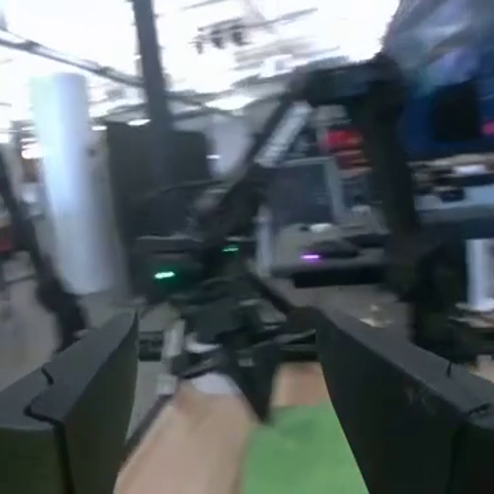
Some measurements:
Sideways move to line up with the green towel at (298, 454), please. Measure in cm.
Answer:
10.9 to the right
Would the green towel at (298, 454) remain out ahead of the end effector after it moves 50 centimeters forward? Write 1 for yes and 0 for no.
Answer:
0
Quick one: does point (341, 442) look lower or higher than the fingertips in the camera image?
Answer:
lower
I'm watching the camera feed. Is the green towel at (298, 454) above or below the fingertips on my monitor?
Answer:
below
